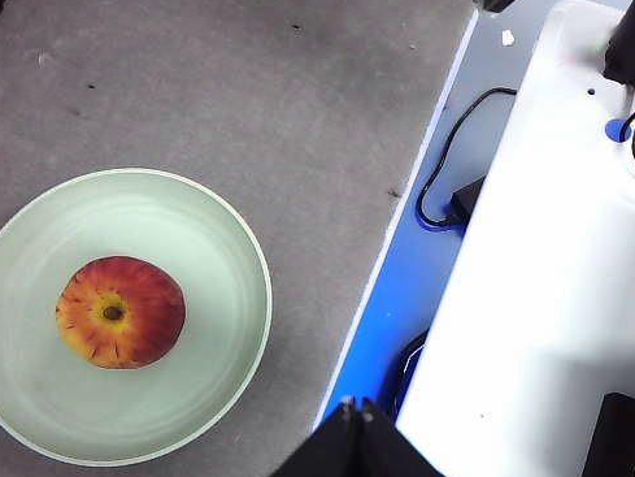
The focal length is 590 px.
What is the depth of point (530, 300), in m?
0.419
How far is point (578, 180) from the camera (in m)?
0.442
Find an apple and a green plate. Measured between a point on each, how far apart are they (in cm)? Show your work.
Apple: pixel (120, 309), depth ~ 37.9 cm
Green plate: pixel (82, 413), depth ~ 39.0 cm
Difference in the image plane ~ 7.5 cm
Depth difference = 39.0 - 37.9 = 1.1 cm
Total distance = sqrt(difference in the image plane**2 + depth difference**2) = sqrt(7.5**2 + 1.1**2) = 7.6 cm
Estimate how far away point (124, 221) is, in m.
0.424
